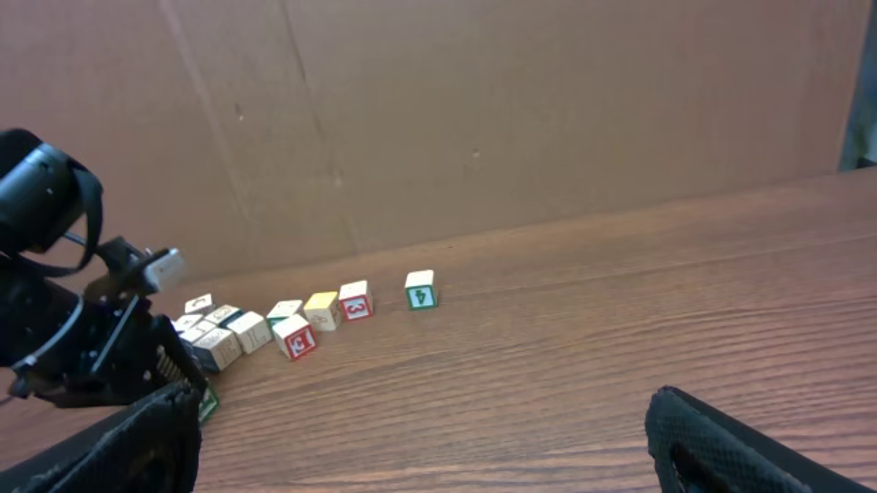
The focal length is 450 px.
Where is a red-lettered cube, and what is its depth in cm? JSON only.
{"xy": [354, 295], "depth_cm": 48.0}
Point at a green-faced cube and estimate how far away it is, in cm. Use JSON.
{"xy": [421, 295], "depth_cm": 47.8}
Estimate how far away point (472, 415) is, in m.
0.34
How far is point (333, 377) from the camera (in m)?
0.41
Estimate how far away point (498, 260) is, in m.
0.55
